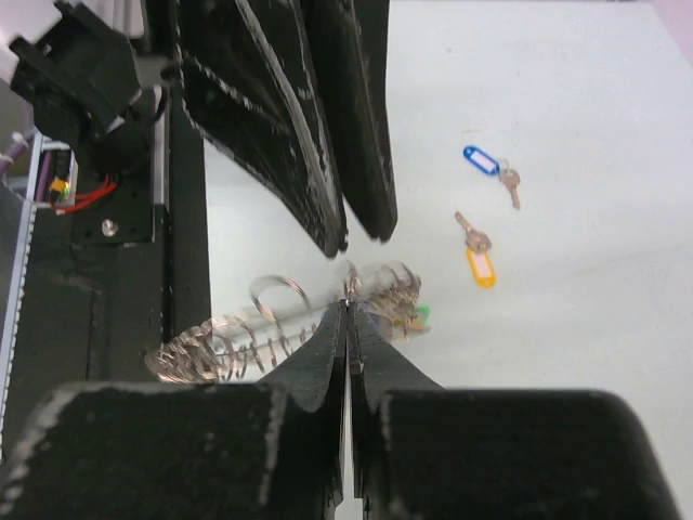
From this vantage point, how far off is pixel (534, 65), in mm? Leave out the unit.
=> 575
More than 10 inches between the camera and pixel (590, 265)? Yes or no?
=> yes
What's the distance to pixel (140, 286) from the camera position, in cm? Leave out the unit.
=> 38.5
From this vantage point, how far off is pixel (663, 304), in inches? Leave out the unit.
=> 17.6
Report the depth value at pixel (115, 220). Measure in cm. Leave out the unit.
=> 40.1
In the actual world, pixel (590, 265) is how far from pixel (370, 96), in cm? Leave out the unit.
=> 42.3
